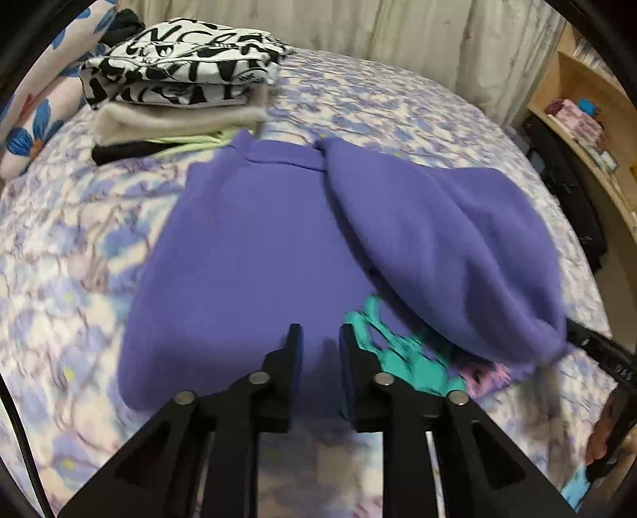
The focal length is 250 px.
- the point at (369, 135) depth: 36.1 centimetres
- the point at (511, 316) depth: 10.6 centimetres
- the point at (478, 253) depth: 12.6 centimetres
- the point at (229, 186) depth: 19.9 centimetres
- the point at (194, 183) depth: 18.5 centimetres
